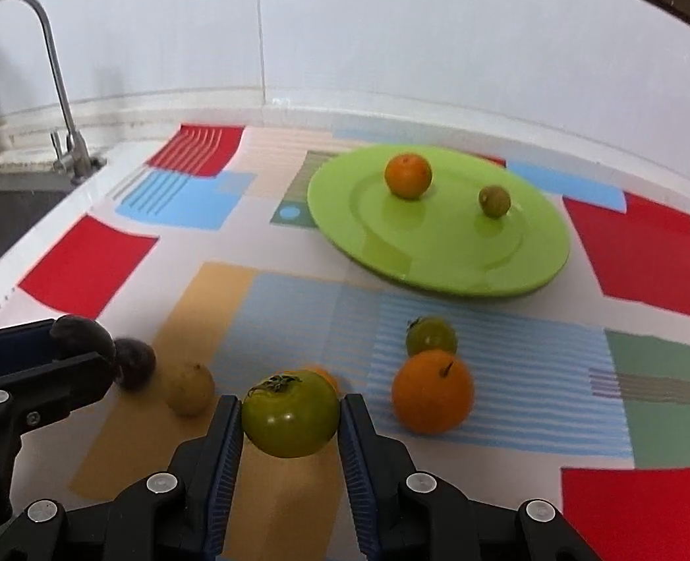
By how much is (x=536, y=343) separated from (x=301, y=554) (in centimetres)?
18.6

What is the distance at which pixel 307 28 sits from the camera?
37.0 centimetres

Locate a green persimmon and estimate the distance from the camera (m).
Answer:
[290,414], 0.104 m

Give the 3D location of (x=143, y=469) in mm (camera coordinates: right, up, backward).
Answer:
(-95, -91, -162)

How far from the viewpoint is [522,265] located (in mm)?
277

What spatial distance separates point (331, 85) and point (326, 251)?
0.741 feet

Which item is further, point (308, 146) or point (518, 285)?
point (308, 146)

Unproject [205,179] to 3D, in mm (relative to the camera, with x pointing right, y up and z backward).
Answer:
(-135, 101, -374)

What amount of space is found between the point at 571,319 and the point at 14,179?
0.69 metres

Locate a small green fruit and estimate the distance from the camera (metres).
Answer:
(430, 335), 0.213 metres

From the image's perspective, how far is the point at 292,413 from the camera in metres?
0.10

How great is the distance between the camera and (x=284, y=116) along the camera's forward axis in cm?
42.7

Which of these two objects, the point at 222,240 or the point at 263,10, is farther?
the point at 263,10

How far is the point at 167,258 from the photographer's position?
0.28 m

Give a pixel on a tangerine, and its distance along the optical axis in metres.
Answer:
(408, 175), 0.329 metres

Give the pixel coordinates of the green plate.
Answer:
(535, 253)

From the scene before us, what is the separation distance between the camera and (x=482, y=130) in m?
0.40

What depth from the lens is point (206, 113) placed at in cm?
43.5

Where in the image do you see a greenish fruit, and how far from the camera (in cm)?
(494,200), 32.5 cm

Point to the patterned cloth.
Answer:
(646,253)

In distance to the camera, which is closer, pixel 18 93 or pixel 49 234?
pixel 49 234

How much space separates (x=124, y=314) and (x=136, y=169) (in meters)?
0.20

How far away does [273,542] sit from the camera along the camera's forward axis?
0.14 m
